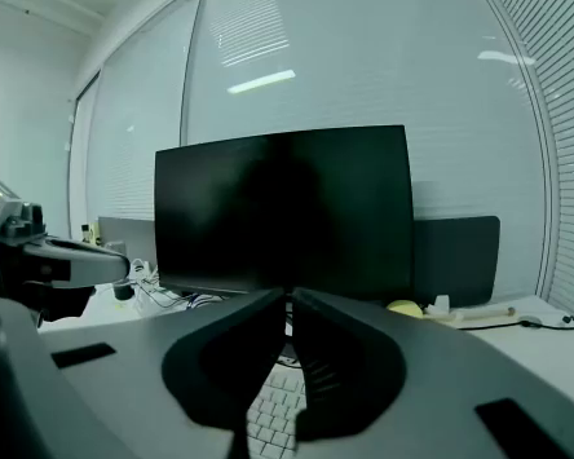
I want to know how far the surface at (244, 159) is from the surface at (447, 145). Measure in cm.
53.7 centimetres

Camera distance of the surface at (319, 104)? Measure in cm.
50.6 centimetres

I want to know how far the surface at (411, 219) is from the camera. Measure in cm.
36.0 centimetres

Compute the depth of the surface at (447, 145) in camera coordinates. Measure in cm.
40.4 centimetres

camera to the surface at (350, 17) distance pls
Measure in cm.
40.4 centimetres

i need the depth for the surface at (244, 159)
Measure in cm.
40.6 centimetres

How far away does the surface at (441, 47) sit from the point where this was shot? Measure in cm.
33.3 centimetres

